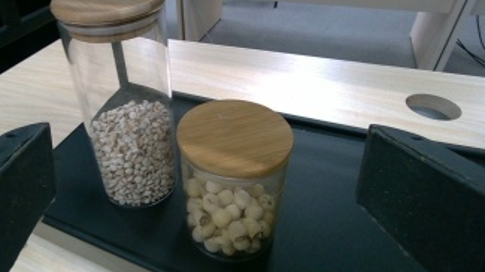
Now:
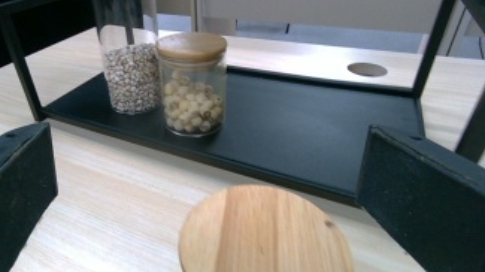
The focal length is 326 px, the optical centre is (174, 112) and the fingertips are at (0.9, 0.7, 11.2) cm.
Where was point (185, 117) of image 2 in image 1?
[225, 239]
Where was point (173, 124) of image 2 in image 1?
[204, 242]
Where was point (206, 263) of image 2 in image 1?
out of view
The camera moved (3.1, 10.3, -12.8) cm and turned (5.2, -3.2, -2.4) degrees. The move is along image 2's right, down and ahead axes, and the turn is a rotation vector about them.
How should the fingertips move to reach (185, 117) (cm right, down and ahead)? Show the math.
Match in image 1: (225, 239)
Lens distortion: small
With the camera's turn undone = (225, 239) rotated by (-5.2, 3.2, 2.4) degrees = (240, 279)
Disparity in y = 279 - 117 = 162 px
Pixels from centre = 279 - 112 = 167 px
Depth = (focal length * move down - pixels from centre * move ahead) / disparity = (326 * 10.3 - 167 * (-12.8)) / 162 = (3357.8 - (-2137.6)) / 162 = 5495.4 / 162 = 33.9 cm
Right of the camera = (x - centre x) * depth / focal length = (185 - 174) * 33.9 / 326 = 1.1 cm
Down from the camera = (y - centre y) * depth / focal length = (117 - 112) * 33.9 / 326 = 0.5 cm
Offset = (right, down, depth) - fingertips = (1.1, 0.5, 33.9) - (0.9, 0.7, 11.2) = (0.2, -0.2, 22.7) cm
Between the fingers? no
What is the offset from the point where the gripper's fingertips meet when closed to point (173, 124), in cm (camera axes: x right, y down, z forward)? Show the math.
Match in image 1: (204, 242)
Lens distortion: small
With the camera's turn undone = (204, 242) rotated by (-5.2, 3.2, 2.4) degrees = (218, 280)
Disparity in y = 280 - 124 = 156 px
Pixels from centre = 280 - 112 = 168 px
Depth = (focal length * move down - pixels from centre * move ahead) / disparity = (326 * 10.3 - 168 * (-12.8)) / 156 = (3357.8 - (-2150.4)) / 156 = 5508.2 / 156 = 35.3 cm
Right of the camera = (x - centre x) * depth / focal length = (173 - 174) * 35.3 / 326 = -0.1 cm
Down from the camera = (y - centre y) * depth / focal length = (124 - 112) * 35.3 / 326 = 1.3 cm
Offset = (right, down, depth) - fingertips = (-0.1, 1.3, 35.3) - (0.9, 0.7, 11.2) = (-1.0, 0.6, 24.1) cm
Between the fingers? no
